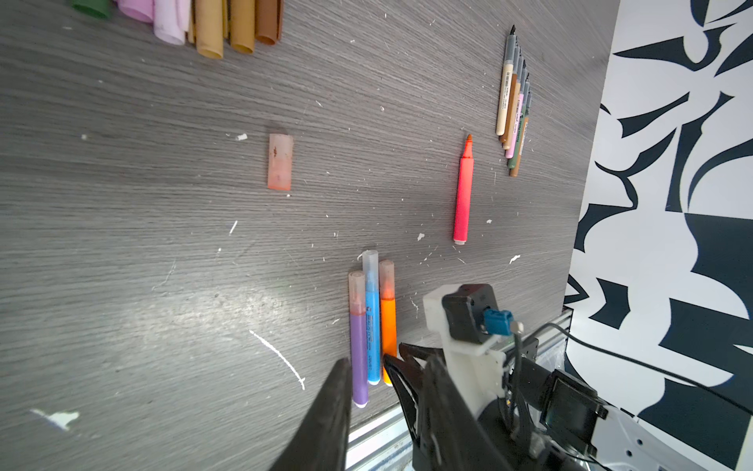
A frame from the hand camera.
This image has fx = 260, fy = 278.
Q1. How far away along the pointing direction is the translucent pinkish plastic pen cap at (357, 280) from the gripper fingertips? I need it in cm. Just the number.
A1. 12.9

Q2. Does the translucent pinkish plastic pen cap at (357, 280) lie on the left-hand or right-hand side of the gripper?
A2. left

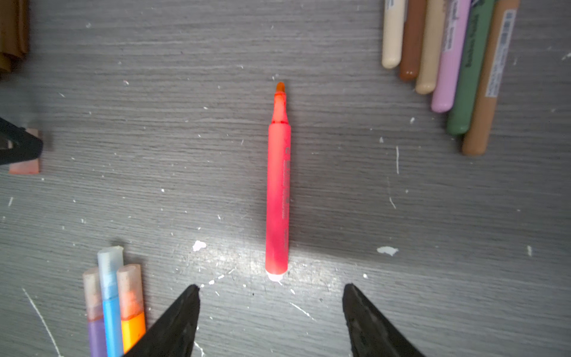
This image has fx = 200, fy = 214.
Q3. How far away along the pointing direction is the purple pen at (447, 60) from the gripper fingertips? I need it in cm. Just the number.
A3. 6.6

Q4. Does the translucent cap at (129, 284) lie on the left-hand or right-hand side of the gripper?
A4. left

